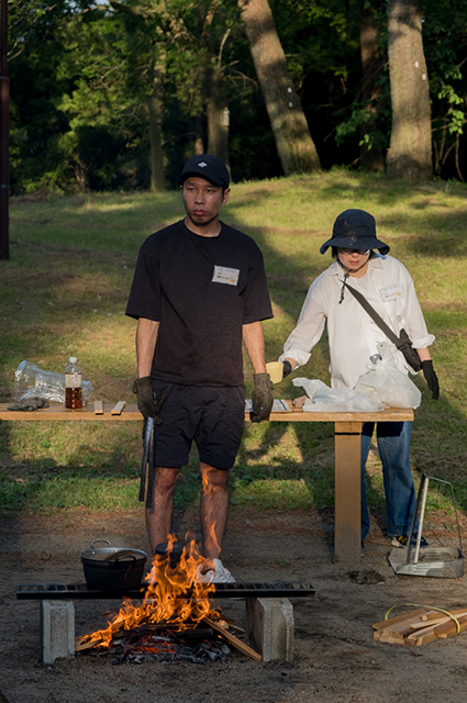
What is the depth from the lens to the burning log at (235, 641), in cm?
815.3
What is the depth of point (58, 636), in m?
7.85
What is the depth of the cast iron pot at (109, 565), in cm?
808.2
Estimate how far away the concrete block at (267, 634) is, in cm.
801.0
